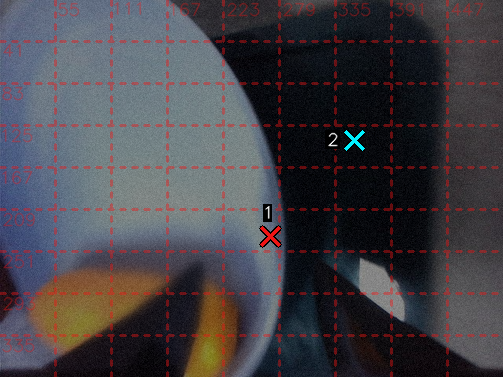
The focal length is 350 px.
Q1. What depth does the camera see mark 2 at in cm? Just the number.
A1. 12.9

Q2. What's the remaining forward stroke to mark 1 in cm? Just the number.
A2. 2.2

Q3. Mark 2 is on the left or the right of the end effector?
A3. right

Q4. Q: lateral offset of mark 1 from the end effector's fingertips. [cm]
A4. 0.4 to the right

